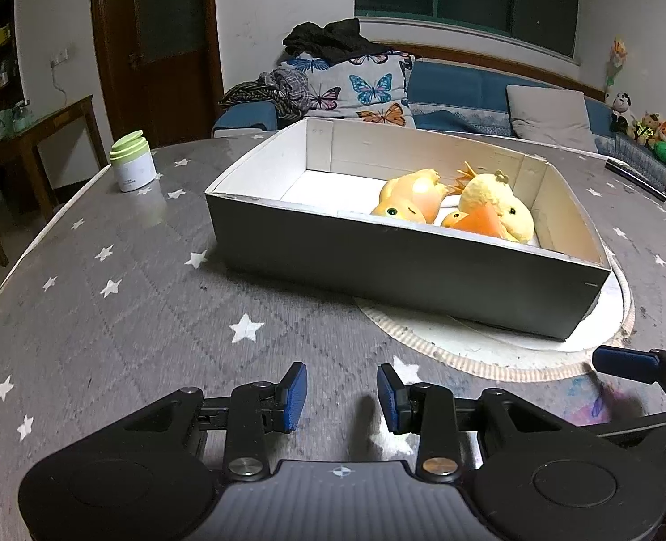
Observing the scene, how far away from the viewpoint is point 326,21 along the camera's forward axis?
1.486m

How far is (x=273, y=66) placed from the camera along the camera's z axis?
65.09 inches

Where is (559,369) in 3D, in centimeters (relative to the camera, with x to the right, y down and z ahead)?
(15.4, 6.5, 18.0)

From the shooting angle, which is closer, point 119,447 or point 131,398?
point 119,447

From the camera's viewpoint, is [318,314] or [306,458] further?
[318,314]

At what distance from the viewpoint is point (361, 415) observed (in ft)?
0.553

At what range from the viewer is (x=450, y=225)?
247 mm

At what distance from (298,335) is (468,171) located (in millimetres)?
224

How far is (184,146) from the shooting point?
0.539 m

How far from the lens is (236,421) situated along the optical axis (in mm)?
78

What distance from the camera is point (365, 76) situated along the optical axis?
4.539ft

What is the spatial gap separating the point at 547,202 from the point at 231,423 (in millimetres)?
340

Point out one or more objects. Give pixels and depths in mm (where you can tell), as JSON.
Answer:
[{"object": "orange duck", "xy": [408, 198], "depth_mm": 253}, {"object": "green-lidded jar", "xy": [132, 161], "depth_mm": 385}, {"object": "star-print tabletop", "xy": [131, 307], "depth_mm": 234}, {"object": "box", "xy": [404, 267], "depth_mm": 203}, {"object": "yellow chick", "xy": [502, 207]}]

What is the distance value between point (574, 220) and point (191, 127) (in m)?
2.310

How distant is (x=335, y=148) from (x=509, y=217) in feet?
0.674

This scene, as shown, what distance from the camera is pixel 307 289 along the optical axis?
9.64 inches

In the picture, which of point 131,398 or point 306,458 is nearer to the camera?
point 306,458

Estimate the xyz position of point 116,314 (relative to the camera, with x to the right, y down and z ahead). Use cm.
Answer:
(-17.7, 3.3, 22.8)
